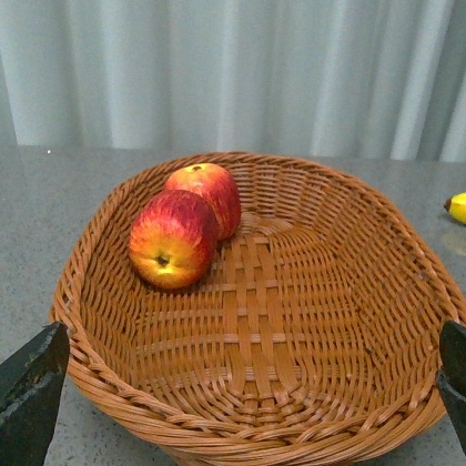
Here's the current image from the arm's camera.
Prompt: Would a move to the left bring the gripper in line with the apple basket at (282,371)?
[A] No
[B] Yes
Response: [A]

Prompt: Please report the distance between the fingertips and the red apple at (211,180).
[A] 18 cm
[B] 65 cm
[C] 28 cm
[D] 42 cm
Response: [C]

Prompt: Would the gripper still be short of the apple basket after advancing 5.6 cm in the direction it points?
[A] Yes
[B] No
Response: [A]

